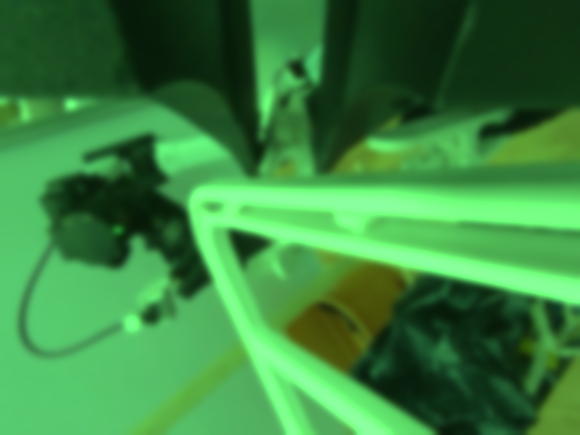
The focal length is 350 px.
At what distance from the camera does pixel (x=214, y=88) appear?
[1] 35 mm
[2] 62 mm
[2]
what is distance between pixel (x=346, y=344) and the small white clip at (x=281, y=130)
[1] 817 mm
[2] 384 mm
[1]
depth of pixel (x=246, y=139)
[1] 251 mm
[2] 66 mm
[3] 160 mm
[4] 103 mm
[4]
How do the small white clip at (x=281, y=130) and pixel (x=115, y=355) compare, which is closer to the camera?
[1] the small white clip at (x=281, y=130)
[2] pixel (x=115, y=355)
[1]
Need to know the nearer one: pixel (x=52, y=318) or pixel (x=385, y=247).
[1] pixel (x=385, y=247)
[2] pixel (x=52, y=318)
[1]
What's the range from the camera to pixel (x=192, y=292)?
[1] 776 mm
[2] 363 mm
[2]
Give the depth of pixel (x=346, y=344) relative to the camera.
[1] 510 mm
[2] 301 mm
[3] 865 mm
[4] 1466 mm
[3]
